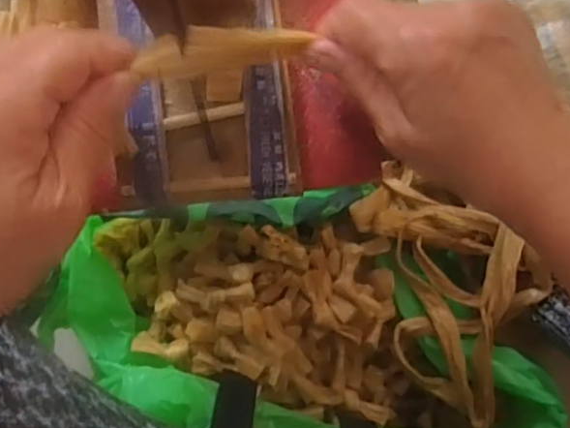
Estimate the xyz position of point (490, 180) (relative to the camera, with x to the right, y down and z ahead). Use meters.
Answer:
(0.080, -0.013, 0.232)

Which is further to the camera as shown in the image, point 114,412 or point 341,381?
point 341,381

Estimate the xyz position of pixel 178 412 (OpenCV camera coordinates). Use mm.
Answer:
(-83, 154, 481)

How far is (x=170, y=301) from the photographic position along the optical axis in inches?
21.80

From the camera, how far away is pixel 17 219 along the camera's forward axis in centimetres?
20.3

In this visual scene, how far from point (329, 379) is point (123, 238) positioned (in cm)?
24.7

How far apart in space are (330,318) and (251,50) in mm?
370

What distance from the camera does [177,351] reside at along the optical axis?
55.4 centimetres

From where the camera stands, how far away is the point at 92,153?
224 millimetres

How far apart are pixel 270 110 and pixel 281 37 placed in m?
0.04

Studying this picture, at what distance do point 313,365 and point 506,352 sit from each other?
182mm

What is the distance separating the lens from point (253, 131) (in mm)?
274

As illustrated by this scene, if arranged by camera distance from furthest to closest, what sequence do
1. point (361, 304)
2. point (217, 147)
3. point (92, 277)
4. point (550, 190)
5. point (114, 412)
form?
point (361, 304), point (92, 277), point (114, 412), point (217, 147), point (550, 190)

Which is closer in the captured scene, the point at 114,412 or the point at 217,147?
the point at 217,147

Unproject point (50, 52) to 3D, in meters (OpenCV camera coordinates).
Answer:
(-0.085, -0.059, 0.212)

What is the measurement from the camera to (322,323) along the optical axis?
0.57 m

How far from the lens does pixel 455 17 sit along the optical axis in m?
0.22

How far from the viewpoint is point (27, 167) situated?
0.20 meters

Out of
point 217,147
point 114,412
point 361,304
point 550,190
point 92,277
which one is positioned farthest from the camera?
point 361,304

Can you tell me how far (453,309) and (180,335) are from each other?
266 millimetres

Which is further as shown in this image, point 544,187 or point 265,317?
point 265,317

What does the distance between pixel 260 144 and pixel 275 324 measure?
12.50 inches

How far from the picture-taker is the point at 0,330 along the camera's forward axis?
0.37 metres
